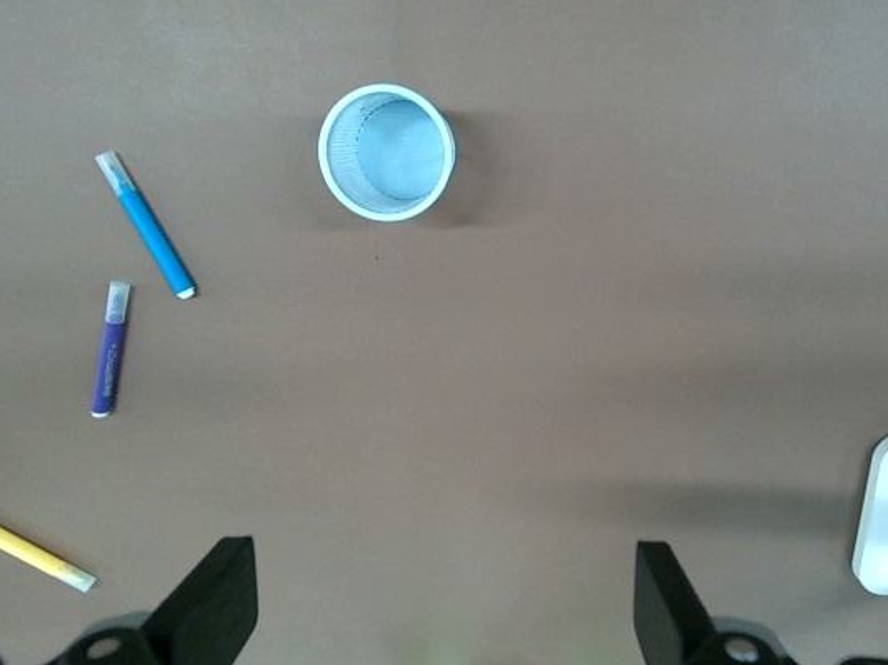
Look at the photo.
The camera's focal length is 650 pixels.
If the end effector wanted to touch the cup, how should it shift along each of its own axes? 0.074 meters left, 0.160 meters up, 0.378 meters forward
